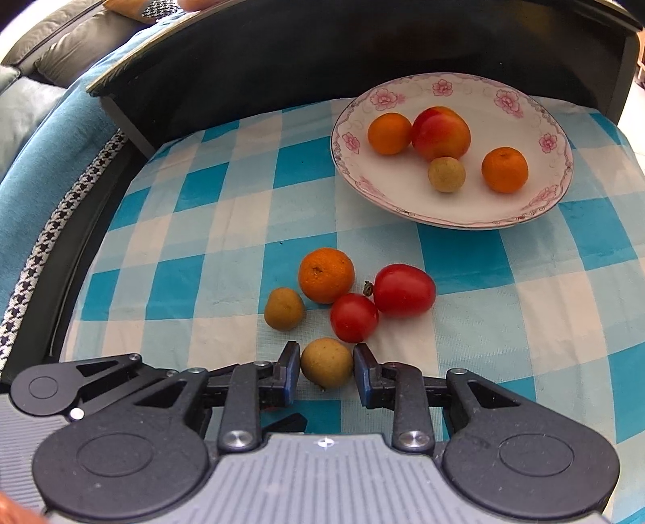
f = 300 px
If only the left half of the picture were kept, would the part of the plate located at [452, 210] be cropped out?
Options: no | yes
yes
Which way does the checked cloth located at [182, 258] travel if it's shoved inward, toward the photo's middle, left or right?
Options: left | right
right
